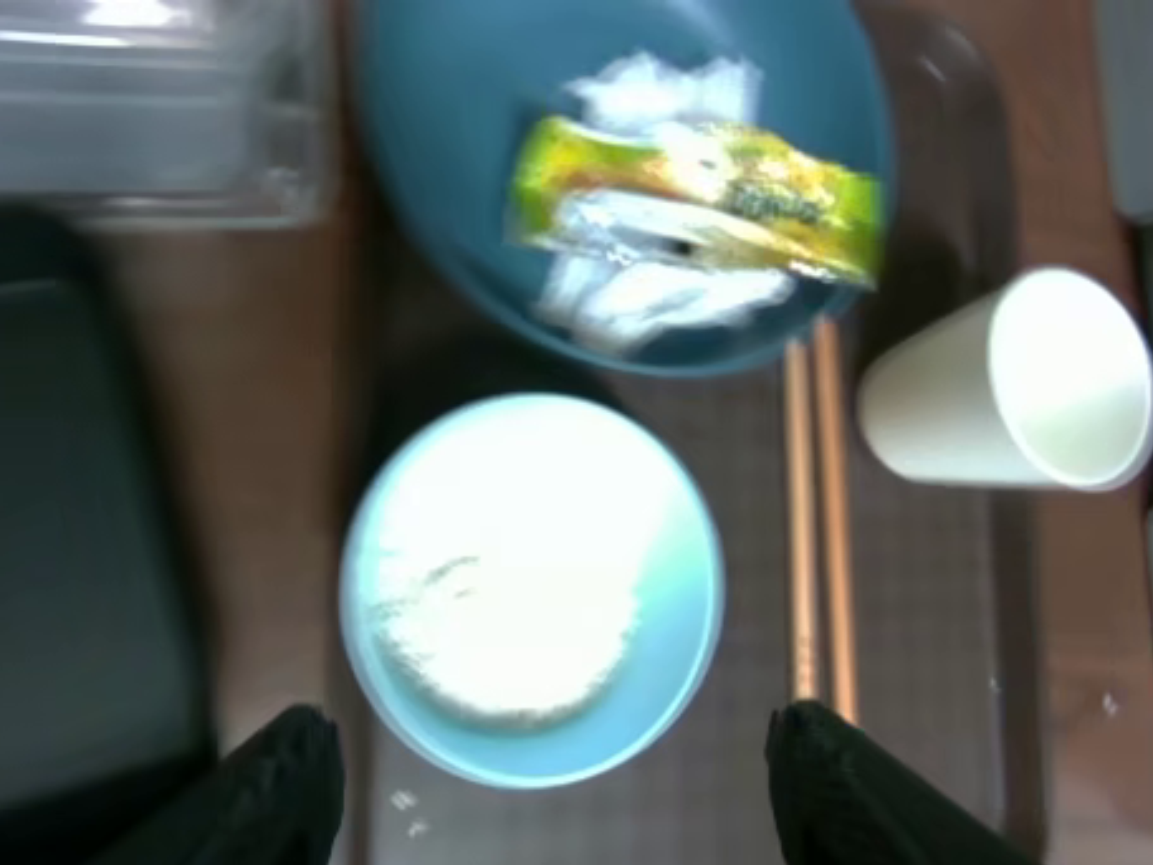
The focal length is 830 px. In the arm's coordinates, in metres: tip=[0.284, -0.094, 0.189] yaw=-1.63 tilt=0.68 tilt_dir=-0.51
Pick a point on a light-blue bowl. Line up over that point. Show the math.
Light-blue bowl: at (481, 438)
Where the gripper would land: (366, 644)
Error right in the image ≈ 0.034 m
Error up in the image ≈ 0.064 m
Image right, in the arm's axes = (cos(yaw), sin(yaw)) = (cos(-1.63), sin(-1.63)) = (-0.059, -0.998)
Image up, in the arm's axes = (-sin(yaw), cos(yaw)) = (0.998, -0.059)
Move = error right · image right + error up · image up = 0.034 · (-0.059, -0.998) + 0.064 · (0.998, -0.059) = (0.062, -0.038) m
New position = tip + move = (0.284, -0.094) + (0.062, -0.038) = (0.346, -0.132) m
Distance to move = √(0.062² + (-0.038)²) = 0.073 m
Already lined up (within 0.02 m)? 0.073 ≥ 0.02, so no
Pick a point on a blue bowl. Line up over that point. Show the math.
Blue bowl: at (471, 64)
Where the gripper would land: (366, 644)
Error right in the image ≈ 0.033 m
Error up in the image ≈ 0.210 m
Image right, in the arm's axes = (cos(yaw), sin(yaw)) = (cos(-1.63), sin(-1.63)) = (-0.059, -0.998)
Image up, in the arm's axes = (-sin(yaw), cos(yaw)) = (0.998, -0.059)
Move = error right · image right + error up · image up = 0.033 · (-0.059, -0.998) + 0.210 · (0.998, -0.059) = (0.208, -0.045) m
New position = tip + move = (0.284, -0.094) + (0.208, -0.045) = (0.492, -0.139) m
Distance to move = √(0.208² + (-0.045)²) = 0.213 m
Already lined up (within 0.02 m)? 0.213 ≥ 0.02, so no
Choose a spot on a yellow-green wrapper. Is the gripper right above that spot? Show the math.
Yellow-green wrapper: at (719, 165)
Where the gripper would land: (366, 644)
Error right in the image ≈ 0.115 m
Error up in the image ≈ 0.166 m
Image right, in the arm's axes = (cos(yaw), sin(yaw)) = (cos(-1.63), sin(-1.63)) = (-0.059, -0.998)
Image up, in the arm's axes = (-sin(yaw), cos(yaw)) = (0.998, -0.059)
Move = error right · image right + error up · image up = 0.115 · (-0.059, -0.998) + 0.166 · (0.998, -0.059) = (0.159, -0.125) m
New position = tip + move = (0.284, -0.094) + (0.159, -0.125) = (0.443, -0.219) m
Distance to move = √(0.159² + (-0.125)²) = 0.202 m
Lined up (within 0.02 m)? 0.202 ≥ 0.02, so no
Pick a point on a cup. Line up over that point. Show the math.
Cup: at (1000, 421)
Where the gripper would land: (366, 644)
Error right in the image ≈ 0.195 m
Error up in the image ≈ 0.073 m
Image right, in the arm's axes = (cos(yaw), sin(yaw)) = (cos(-1.63), sin(-1.63)) = (-0.059, -0.998)
Image up, in the arm's axes = (-sin(yaw), cos(yaw)) = (0.998, -0.059)
Move = error right · image right + error up · image up = 0.195 · (-0.059, -0.998) + 0.073 · (0.998, -0.059) = (0.061, -0.199) m
New position = tip + move = (0.284, -0.094) + (0.061, -0.199) = (0.345, -0.293) m
Distance to move = √(0.061² + (-0.199)²) = 0.208 m
Already lined up (within 0.02 m)? 0.208 ≥ 0.02, so no
